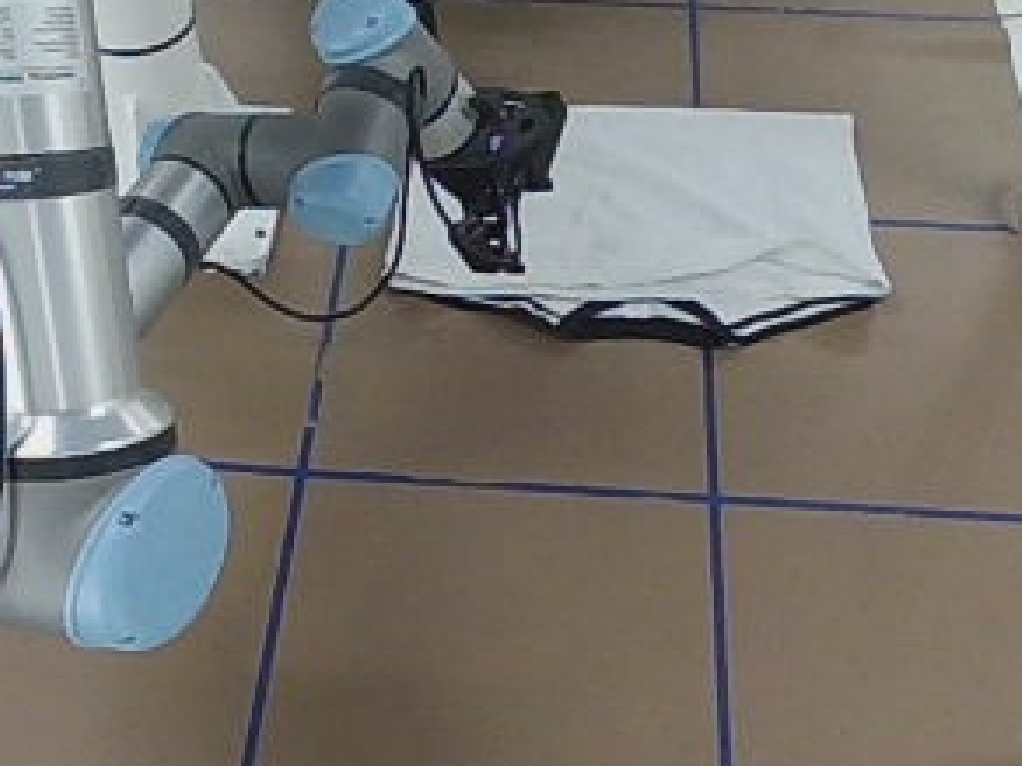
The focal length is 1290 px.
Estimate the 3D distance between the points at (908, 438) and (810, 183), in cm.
35.8
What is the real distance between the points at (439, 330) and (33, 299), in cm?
71.2
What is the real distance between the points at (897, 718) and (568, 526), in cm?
33.9
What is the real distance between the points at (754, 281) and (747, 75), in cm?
38.1
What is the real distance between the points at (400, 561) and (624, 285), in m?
0.420
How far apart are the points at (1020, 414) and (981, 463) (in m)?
0.082
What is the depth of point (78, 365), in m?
0.702
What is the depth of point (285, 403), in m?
1.304
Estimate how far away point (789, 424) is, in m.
1.293
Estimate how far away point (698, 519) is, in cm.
122.6
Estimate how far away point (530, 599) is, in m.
1.172
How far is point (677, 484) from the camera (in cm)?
125.3
